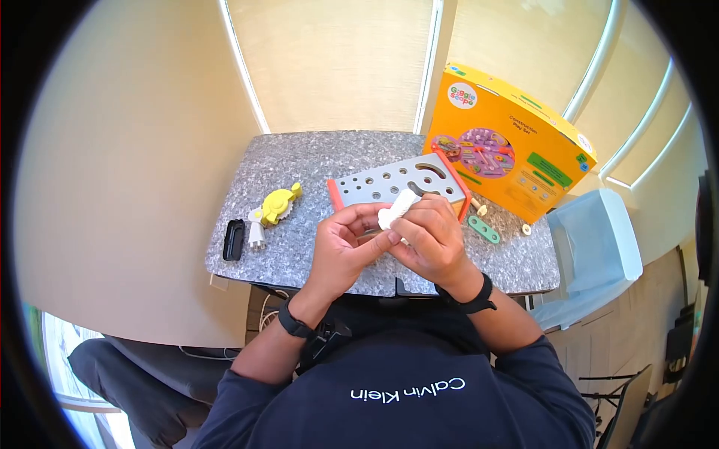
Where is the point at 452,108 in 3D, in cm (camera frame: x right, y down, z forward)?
(19.4, -26.1, 42.7)

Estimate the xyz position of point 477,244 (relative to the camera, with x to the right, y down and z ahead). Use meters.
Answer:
(0.278, 0.041, 0.518)

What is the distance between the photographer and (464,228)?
1.767ft

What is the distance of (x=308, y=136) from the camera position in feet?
2.199

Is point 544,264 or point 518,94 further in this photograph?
point 544,264

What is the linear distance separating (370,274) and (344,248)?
0.241 meters

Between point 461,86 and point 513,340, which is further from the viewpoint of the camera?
point 461,86

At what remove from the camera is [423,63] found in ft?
2.492

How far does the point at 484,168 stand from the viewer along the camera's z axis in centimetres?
50.1

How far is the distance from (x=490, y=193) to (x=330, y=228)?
49.9cm

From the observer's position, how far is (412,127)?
1.077 metres

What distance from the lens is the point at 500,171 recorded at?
1.567 ft

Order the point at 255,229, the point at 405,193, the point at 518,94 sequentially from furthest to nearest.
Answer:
1. the point at 255,229
2. the point at 518,94
3. the point at 405,193

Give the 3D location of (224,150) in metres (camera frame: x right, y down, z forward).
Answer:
(-0.606, -0.339, 0.823)

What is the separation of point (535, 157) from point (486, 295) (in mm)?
341

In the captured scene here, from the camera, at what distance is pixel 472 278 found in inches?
11.23

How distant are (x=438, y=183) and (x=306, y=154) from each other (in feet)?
1.346

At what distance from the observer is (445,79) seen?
37.3cm

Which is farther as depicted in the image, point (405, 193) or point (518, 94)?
point (518, 94)

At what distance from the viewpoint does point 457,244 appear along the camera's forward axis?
23.0cm

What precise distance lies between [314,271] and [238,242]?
1.128 feet

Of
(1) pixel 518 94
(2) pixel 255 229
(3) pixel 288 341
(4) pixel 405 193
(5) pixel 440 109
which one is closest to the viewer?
(4) pixel 405 193

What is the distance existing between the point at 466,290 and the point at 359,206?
18.0cm
